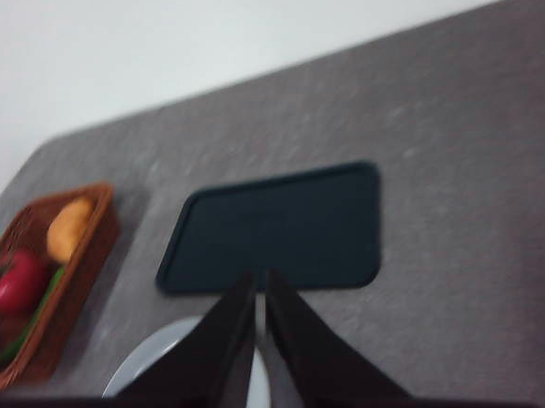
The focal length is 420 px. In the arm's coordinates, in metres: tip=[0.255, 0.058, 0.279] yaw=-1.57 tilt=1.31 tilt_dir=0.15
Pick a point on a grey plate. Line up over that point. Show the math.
Grey plate: at (146, 354)
Going straight down, the gripper lands: below the image
Offset right in the image ~ -0.248 m
Offset up in the image ~ 0.156 m
Image right, in the arm's axes = (cos(yaw), sin(yaw)) = (cos(-1.57), sin(-1.57)) = (0.001, -1.000)
Image up, in the arm's axes = (-sin(yaw), cos(yaw)) = (1.000, 0.001)
Move = offset right * image right + offset up * image up = -0.248 * (0.001, -1.000) + 0.156 * (1.000, 0.001) = (0.156, 0.248) m
Target = tip + move = (0.255, 0.058) + (0.156, 0.248) = (0.411, 0.306) m
Length of the move = sqrt(0.156**2 + 0.248**2) = 0.293 m
Already lined up (within 0.02 m)? 0.293 >= 0.02, so no
